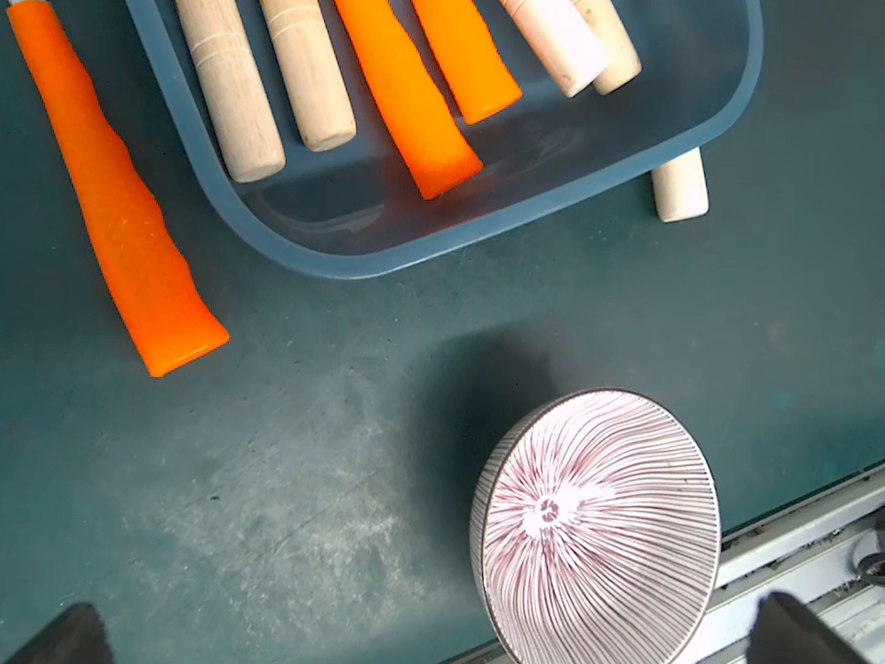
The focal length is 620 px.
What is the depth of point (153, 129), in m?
0.26
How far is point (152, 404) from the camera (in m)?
0.25
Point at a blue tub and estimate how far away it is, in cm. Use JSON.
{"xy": [343, 219], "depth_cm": 27.1}
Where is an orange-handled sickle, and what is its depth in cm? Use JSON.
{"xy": [483, 86], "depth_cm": 27.6}
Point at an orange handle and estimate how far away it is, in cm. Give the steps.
Position in the image: (167, 318)
Endpoints: (10, 8), (192, 360)
Apparent size = sqrt((192 - 10)**2 + (360 - 8)**2) = 396 px
Real size ~ 14.5 cm
Distance = focal length * real size / apparent size = 620 * 14.5 / 396 = 22.7 cm
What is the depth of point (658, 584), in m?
0.27
